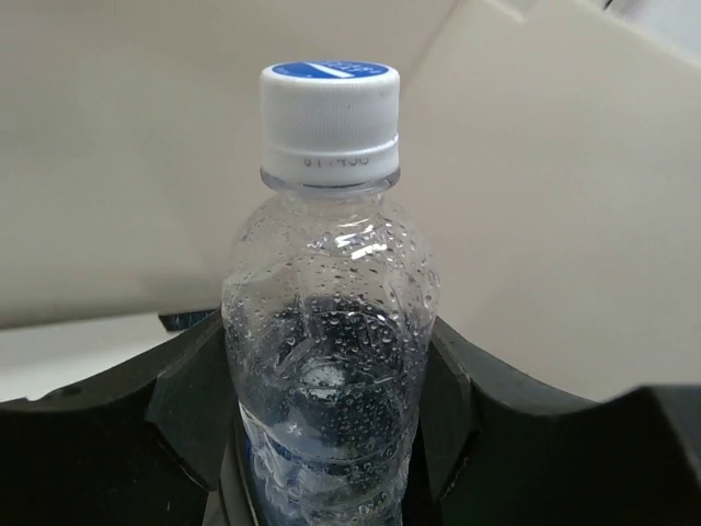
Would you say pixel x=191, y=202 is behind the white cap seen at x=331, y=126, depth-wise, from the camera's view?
yes
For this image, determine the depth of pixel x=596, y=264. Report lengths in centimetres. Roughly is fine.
about 42 centimetres
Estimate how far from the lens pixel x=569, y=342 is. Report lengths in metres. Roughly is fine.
about 0.44 metres
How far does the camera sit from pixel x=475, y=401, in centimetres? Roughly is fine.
about 7 centimetres
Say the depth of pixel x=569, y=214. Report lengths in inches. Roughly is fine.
about 17 inches
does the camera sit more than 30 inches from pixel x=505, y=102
no
